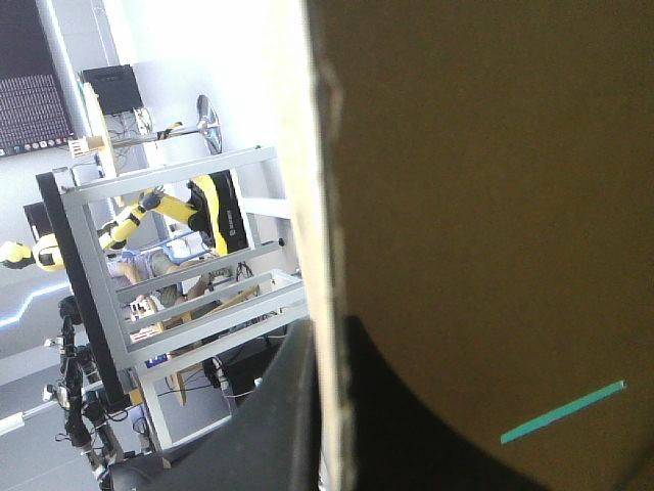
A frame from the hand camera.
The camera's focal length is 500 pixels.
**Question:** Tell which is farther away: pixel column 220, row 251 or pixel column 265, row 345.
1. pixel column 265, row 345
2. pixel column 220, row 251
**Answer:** 2.

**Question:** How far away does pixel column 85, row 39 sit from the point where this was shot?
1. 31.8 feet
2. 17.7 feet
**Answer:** 2.

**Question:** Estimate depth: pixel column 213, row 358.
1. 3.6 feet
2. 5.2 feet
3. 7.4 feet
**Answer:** 3.

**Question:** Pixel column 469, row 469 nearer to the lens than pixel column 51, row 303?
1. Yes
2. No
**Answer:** 1.

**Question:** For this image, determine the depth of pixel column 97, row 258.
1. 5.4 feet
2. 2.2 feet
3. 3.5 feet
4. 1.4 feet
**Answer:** 1.

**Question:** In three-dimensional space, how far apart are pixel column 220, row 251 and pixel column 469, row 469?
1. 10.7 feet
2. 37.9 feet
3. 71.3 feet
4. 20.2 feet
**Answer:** 1.

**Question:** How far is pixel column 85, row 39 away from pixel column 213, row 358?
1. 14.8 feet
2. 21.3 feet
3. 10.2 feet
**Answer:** 1.

